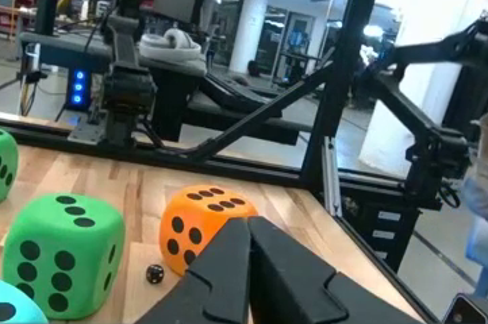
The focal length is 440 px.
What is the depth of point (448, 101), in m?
3.76
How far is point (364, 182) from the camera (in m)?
0.88
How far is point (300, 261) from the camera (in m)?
0.08
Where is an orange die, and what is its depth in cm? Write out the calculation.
Pixel: (202, 205)
Edge pixels: (161, 248), (231, 192)
Span in the image = √((231 - 161)² + (248 - 192)²) = 90 px
Real span ≈ 9.8 cm
Distance = focal length × real span / span in the image = 440 × 9.8 / 90 = 47.9 cm
